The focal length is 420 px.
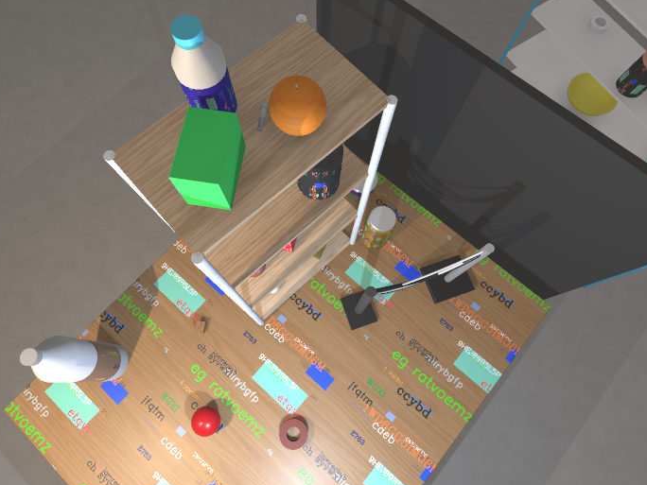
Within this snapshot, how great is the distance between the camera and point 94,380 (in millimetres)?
930

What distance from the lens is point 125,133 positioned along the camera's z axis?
1.924 meters

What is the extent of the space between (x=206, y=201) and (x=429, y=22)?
0.568 m

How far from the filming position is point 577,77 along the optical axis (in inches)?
54.52

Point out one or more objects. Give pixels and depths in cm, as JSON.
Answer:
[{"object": "ball", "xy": [205, 421], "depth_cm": 93.7}, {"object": "jar", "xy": [378, 227], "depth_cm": 99.4}, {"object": "block", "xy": [208, 158], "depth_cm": 44.7}]

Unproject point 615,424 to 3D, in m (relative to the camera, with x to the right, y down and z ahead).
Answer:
(1.094, 0.682, 1.594)

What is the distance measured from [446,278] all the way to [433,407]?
1.032 feet

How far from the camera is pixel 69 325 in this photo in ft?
5.449

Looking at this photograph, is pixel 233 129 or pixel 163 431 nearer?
pixel 233 129

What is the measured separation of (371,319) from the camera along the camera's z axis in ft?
3.491

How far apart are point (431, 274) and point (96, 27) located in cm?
212.2

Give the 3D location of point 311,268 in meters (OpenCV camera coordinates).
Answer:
(-0.031, 0.067, 1.107)

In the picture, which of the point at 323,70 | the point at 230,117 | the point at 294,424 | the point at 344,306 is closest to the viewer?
the point at 230,117

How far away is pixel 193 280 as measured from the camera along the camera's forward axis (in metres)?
1.100

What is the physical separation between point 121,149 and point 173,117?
7.6 centimetres

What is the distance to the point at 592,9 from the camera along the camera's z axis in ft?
4.237

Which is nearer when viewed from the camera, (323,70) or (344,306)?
(323,70)

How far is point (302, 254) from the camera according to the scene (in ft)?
2.981
